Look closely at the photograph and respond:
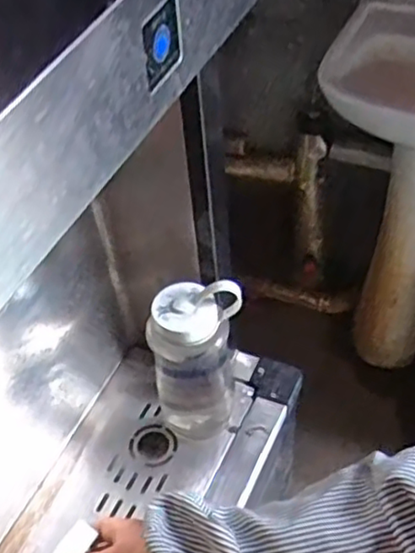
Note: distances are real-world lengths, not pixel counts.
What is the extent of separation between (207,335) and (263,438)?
182 millimetres

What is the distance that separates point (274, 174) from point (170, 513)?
3.765ft

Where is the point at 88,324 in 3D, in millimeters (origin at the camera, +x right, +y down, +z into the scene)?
(-137, 57, 771)

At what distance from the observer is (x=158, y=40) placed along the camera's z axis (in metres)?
0.40

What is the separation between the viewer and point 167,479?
0.74 meters

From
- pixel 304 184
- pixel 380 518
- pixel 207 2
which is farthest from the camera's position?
pixel 304 184

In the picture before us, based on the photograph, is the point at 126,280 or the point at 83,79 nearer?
the point at 83,79

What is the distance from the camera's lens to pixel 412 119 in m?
1.00

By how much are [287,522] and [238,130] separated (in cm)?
116.5

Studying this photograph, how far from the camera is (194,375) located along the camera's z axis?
0.71m

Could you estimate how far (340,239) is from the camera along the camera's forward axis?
1540 mm

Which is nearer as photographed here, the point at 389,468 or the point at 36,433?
the point at 389,468

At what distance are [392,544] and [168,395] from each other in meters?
0.42

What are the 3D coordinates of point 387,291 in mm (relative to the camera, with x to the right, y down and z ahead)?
(391, 35, 1472)

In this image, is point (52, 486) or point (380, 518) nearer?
point (380, 518)

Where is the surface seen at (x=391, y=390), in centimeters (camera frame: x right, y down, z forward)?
(42.1, 26.2, 152.0)

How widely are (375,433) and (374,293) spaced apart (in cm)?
33.4

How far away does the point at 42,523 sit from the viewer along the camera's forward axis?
0.71m

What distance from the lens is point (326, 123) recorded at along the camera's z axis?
1391 millimetres

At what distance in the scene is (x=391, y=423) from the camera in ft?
5.08

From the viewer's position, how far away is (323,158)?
1442 mm

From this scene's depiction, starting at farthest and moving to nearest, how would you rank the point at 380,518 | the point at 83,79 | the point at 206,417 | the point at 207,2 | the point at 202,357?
the point at 206,417
the point at 202,357
the point at 207,2
the point at 380,518
the point at 83,79

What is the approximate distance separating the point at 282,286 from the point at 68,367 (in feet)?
3.07
